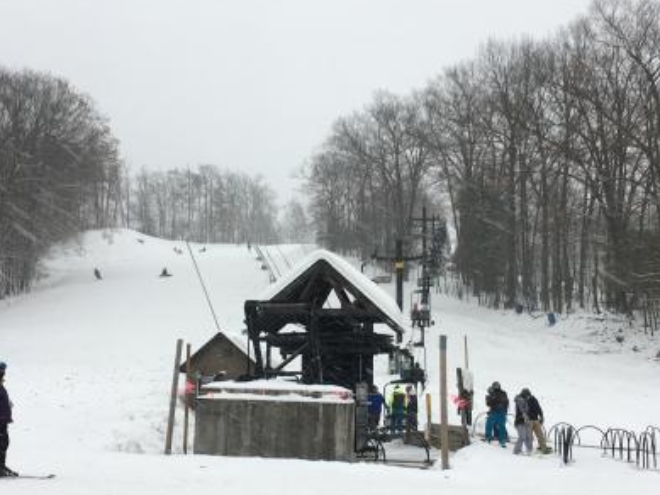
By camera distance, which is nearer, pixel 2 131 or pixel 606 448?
pixel 606 448

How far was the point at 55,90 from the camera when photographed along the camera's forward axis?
59427mm

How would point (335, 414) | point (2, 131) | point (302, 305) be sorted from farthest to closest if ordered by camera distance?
point (2, 131)
point (302, 305)
point (335, 414)

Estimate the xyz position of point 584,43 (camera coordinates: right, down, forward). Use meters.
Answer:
(16.44, -13.15, 51.08)

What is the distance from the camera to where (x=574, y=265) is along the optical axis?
67.6 metres

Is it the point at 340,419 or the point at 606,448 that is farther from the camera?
the point at 606,448

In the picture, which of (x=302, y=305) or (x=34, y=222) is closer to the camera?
(x=302, y=305)

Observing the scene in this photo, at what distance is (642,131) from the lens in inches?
1918

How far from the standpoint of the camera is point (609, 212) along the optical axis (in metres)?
48.6

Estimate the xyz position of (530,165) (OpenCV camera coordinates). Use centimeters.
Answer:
(1419, -578, 5576)

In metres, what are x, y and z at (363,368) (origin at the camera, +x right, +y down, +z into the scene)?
(0.85, 3.05, 19.57)

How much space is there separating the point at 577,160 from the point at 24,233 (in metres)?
37.4

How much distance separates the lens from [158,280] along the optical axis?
6233cm

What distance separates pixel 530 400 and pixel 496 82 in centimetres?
4490

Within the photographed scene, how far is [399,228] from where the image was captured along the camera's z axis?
2665 inches

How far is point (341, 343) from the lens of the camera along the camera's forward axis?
18802mm

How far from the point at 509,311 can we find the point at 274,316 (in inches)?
1574

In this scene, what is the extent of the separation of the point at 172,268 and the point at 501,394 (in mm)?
54271

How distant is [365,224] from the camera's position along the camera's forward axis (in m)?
78.1

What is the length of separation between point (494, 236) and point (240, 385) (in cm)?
4627

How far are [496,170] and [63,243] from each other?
3462 centimetres

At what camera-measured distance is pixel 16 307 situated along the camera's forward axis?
174 feet

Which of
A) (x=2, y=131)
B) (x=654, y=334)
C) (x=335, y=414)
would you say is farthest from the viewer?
(x=2, y=131)
